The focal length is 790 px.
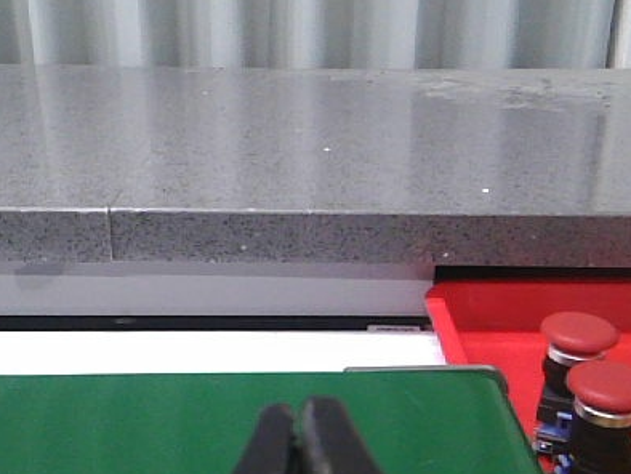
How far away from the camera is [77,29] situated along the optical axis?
0.97 m

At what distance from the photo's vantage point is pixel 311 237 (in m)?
0.53

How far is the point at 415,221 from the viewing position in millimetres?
522

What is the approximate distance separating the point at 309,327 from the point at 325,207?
9.7 cm

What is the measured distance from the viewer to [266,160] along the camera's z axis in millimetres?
623

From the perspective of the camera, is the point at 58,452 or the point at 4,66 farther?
the point at 4,66

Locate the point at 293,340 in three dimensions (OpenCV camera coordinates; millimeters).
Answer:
(-15, 72, 550)

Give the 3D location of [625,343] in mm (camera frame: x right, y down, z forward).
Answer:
(211, 73, 546)

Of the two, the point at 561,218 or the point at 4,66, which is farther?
the point at 4,66

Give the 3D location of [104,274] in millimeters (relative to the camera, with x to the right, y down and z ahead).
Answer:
(-149, 27, 554)

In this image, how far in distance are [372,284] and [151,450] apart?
0.27 metres

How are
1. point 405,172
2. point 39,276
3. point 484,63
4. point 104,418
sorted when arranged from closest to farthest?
point 104,418
point 39,276
point 405,172
point 484,63

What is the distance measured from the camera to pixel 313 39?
0.96 meters

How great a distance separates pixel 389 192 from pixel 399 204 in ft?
0.07

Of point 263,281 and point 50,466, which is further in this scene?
point 263,281

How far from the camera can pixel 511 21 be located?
955 mm

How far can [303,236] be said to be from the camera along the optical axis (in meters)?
0.53

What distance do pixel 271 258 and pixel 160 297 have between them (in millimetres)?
91

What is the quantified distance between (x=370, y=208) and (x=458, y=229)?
0.06 meters

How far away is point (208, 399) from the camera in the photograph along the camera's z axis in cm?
35.7

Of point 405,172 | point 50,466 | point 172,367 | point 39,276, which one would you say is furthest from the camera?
point 405,172

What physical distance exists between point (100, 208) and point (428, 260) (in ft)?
0.73

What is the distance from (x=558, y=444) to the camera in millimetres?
417
